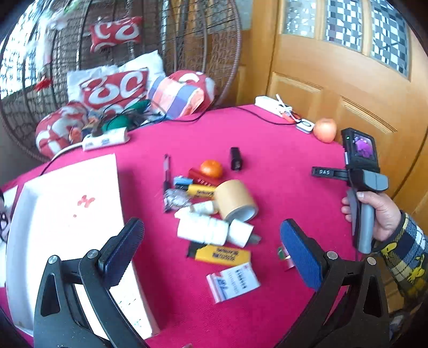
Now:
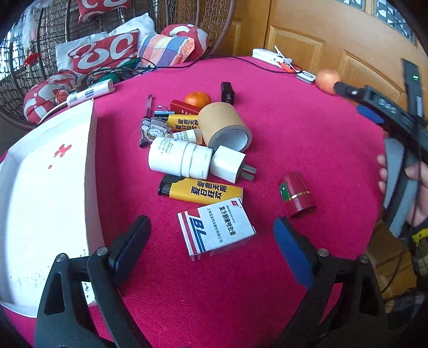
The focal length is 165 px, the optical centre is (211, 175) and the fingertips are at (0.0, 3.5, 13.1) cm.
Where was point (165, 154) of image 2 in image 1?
[192, 228]
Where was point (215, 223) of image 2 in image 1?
[232, 281]
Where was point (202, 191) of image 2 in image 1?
[220, 255]
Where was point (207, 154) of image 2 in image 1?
[225, 228]
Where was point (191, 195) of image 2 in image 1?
[212, 258]
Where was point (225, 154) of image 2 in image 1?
[238, 228]
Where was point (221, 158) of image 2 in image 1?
[235, 231]
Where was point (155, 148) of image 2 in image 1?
[184, 222]
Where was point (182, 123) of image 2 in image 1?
[200, 192]
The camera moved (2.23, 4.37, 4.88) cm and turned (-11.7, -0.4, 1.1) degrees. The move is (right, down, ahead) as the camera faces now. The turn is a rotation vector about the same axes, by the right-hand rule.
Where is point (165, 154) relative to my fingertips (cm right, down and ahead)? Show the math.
Match in image 1: (192, 228)
Lens distortion: too large to triangulate
Depth by eye ~ 14.6 cm
Right of the camera = (x - centre x) * depth / focal length = (165 - 211) * 14.6 / 165 = -4.1 cm
Down from the camera = (y - centre y) * depth / focal length = (154 - 175) * 14.6 / 165 = -1.9 cm
From the fingertips = (right, down, depth) - fingertips = (-4.1, -1.9, 14.6) - (0.0, 3.5, 13.1) = (-4.1, -5.4, 1.5) cm
Between the fingers? no
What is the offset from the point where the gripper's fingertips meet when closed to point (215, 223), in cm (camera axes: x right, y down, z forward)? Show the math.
Match in image 1: (232, 281)
Lens distortion: too large to triangulate
Depth by eye ~ 11.8 cm
Right of the camera = (x - centre x) * depth / focal length = (215 - 211) * 11.8 / 165 = 0.3 cm
Down from the camera = (y - centre y) * depth / focal length = (223 - 175) * 11.8 / 165 = 3.4 cm
From the fingertips = (right, down, depth) - fingertips = (0.3, 3.4, 11.8) - (0.0, 3.5, 13.1) = (0.3, -0.1, -1.3) cm
Between the fingers? yes
